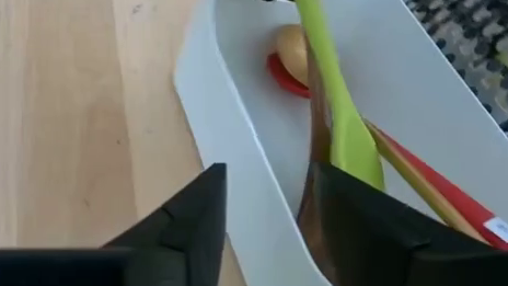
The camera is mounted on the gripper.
<question>If the camera had to dodge the green spoon at (337,104), which way should it dodge, left or right?</question>
<answer>left</answer>
<question>Would a person facing the camera need to reach to their left to get the green spoon at (337,104)?</question>
<answer>yes</answer>
